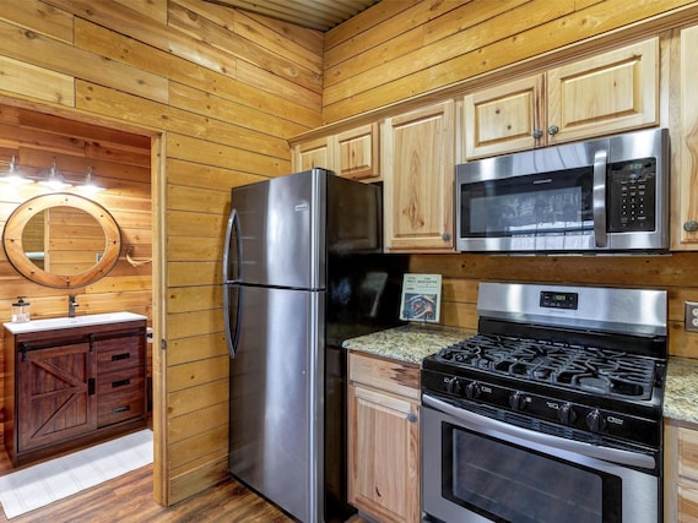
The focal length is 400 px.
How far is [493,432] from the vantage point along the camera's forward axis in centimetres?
145

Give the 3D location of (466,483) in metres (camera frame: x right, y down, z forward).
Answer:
(0.46, 0.86, 1.56)

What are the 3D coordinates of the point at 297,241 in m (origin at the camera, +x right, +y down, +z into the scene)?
(-0.25, -0.09, 1.93)

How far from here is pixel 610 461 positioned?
3.98 feet

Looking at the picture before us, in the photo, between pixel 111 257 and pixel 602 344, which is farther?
pixel 111 257

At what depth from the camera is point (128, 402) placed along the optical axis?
9.81 feet

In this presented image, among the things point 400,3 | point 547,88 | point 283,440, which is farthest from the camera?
point 400,3

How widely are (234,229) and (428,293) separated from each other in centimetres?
115

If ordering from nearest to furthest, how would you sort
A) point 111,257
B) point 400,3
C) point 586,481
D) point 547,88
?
point 586,481 < point 547,88 < point 400,3 < point 111,257

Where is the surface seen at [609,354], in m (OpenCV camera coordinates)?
(1.08, 0.39, 1.67)

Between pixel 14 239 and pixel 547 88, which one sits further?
pixel 14 239

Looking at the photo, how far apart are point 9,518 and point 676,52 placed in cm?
355

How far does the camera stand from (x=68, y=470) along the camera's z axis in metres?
2.48

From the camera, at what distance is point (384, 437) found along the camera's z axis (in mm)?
1825

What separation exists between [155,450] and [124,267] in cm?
178

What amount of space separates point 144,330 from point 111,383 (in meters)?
0.43

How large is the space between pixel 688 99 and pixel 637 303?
78cm

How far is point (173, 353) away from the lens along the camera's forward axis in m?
2.19

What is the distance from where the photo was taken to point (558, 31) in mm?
1973

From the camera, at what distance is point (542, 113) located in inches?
65.2

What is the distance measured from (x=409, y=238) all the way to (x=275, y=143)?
3.89 ft

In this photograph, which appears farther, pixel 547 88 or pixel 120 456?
pixel 120 456

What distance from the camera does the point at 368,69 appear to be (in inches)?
108
